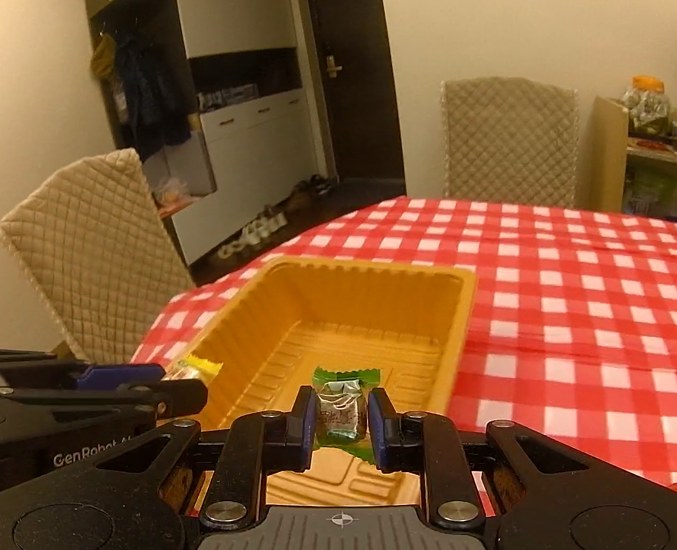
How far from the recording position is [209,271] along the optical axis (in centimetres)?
228.5

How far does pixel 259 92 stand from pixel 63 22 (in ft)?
5.199

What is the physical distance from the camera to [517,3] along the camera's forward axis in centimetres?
101.5

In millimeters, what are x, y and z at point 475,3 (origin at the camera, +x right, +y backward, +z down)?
(470, -1081, -954)

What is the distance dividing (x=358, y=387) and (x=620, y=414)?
0.862 feet

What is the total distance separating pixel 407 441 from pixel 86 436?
9.7cm

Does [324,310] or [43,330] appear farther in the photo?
[43,330]

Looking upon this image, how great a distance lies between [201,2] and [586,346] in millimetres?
2598

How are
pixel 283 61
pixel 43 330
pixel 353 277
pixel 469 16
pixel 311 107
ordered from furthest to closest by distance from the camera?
pixel 311 107
pixel 283 61
pixel 43 330
pixel 469 16
pixel 353 277

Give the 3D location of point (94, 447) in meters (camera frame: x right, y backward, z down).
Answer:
(-0.079, -0.101, 0.054)

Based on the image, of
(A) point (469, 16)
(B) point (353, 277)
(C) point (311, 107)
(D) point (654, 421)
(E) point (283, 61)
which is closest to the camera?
(D) point (654, 421)

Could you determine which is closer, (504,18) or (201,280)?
(504,18)

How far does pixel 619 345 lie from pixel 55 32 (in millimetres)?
2540

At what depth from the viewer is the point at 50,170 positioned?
63.99 inches

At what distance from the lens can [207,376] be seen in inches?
8.08

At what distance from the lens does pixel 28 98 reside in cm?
140.3

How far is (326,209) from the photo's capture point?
2930mm

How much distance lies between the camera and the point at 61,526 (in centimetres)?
4.1

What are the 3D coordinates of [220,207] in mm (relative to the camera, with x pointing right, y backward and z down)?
(-731, -2376, -429)

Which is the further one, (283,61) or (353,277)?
(283,61)

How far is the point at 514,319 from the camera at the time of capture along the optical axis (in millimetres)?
376

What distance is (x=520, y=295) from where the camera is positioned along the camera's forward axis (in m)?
0.412

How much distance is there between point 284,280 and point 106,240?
2.149ft
